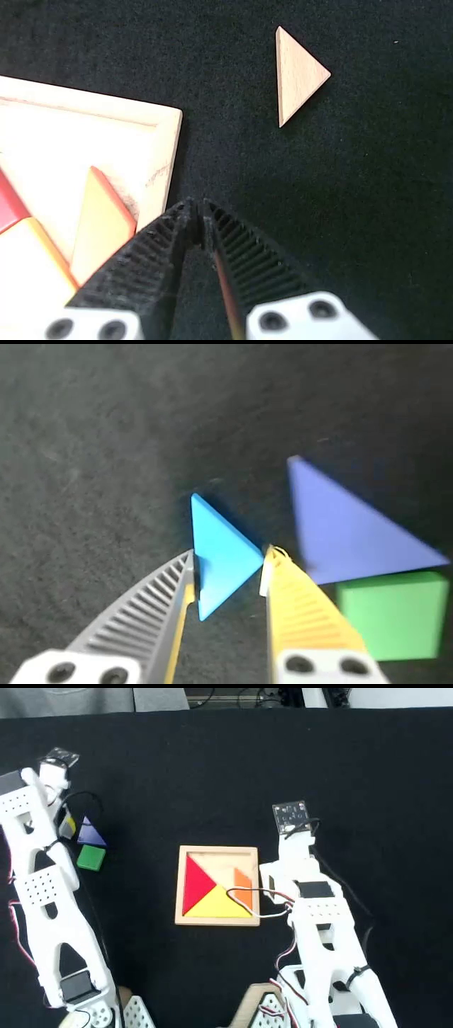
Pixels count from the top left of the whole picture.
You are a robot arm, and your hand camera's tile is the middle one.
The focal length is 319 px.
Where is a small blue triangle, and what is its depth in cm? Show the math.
Position in the image: (220, 550)
Edges: (194, 557), (261, 551)
Span in pixels = √((261 − 194)² + (557 − 551)²) = 67 px
Real span ≈ 2.5 cm
Distance = focal length × real span / span in pixels = 319 × 2.5 / 67 = 11.9 cm
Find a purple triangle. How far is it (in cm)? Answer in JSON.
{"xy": [340, 531], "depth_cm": 11.6}
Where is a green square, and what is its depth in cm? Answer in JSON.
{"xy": [393, 616], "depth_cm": 12.4}
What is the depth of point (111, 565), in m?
0.137
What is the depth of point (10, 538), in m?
0.136
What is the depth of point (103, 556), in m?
0.135
